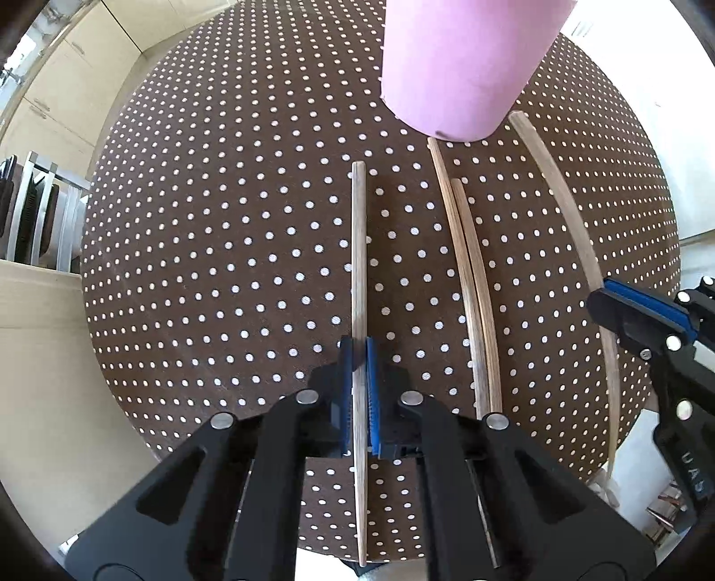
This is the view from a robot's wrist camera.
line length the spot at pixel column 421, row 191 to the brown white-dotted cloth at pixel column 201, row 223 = 11.2 cm
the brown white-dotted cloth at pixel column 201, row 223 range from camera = 12.4 cm
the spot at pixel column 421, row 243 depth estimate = 12.1 cm
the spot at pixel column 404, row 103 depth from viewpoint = 11.6 cm
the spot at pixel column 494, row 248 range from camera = 11.3 cm
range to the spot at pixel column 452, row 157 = 12.7 cm
